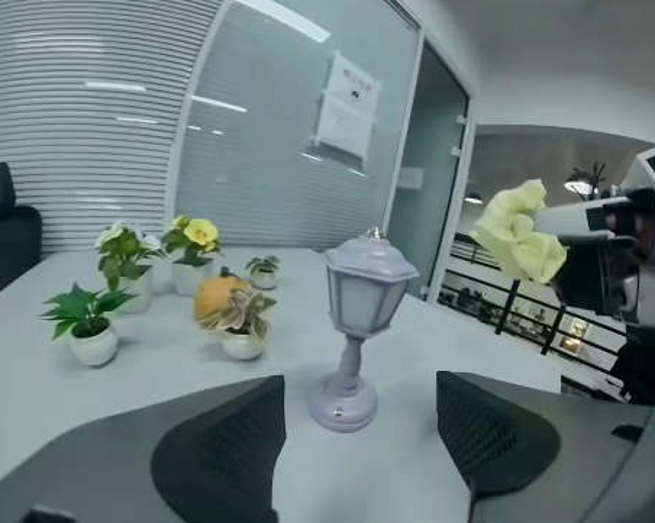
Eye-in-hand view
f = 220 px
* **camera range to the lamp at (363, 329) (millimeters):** 170
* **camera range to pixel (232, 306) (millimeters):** 262
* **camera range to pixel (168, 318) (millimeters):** 326
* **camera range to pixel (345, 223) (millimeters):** 1192
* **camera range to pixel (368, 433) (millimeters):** 183
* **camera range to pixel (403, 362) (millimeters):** 303
